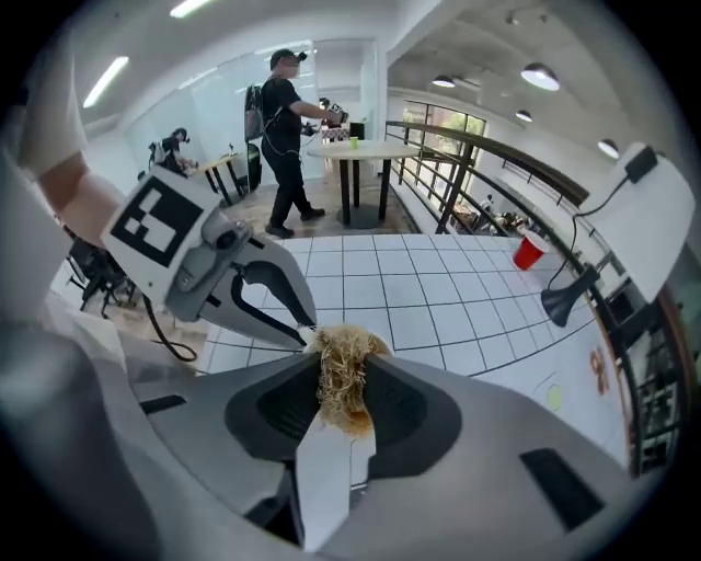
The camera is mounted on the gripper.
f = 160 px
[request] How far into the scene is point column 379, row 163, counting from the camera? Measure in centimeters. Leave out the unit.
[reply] 274.5
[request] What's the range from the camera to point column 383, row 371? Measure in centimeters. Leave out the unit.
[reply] 7.7
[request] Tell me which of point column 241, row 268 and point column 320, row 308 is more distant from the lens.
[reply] point column 320, row 308
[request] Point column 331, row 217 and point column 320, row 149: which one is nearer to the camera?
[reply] point column 320, row 149
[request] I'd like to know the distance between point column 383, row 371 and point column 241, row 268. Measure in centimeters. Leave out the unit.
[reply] 14.2
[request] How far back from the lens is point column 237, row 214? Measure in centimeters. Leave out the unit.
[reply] 226.9
